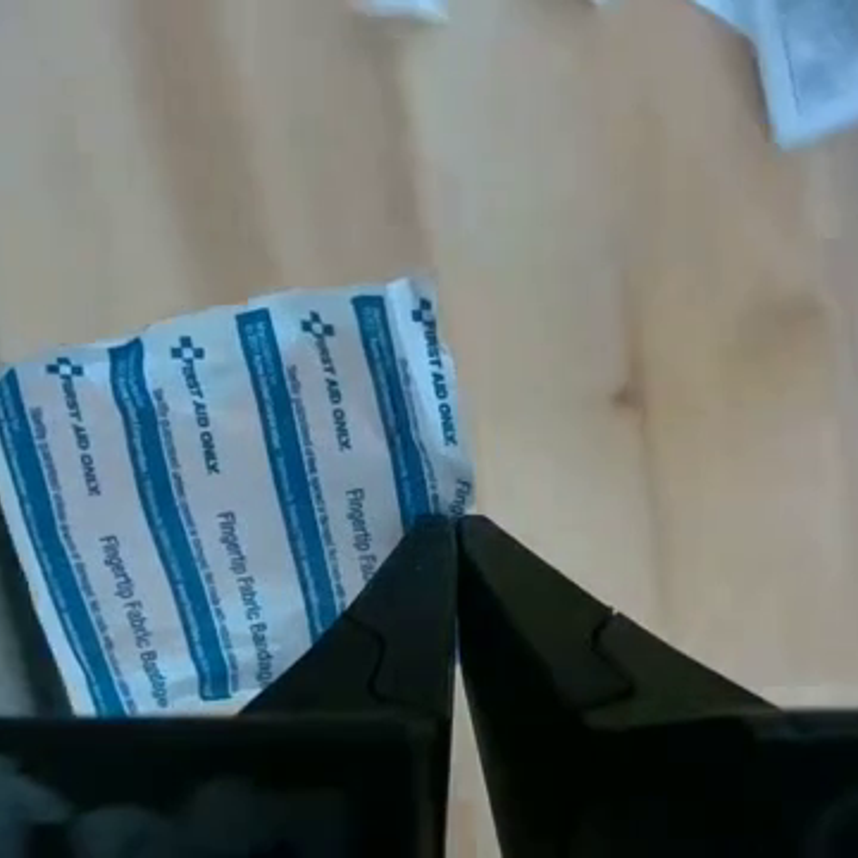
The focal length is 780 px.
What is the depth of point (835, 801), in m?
0.035
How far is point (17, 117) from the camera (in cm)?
22.3
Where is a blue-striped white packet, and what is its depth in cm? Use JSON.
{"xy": [222, 451], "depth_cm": 11.4}
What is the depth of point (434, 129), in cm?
21.0
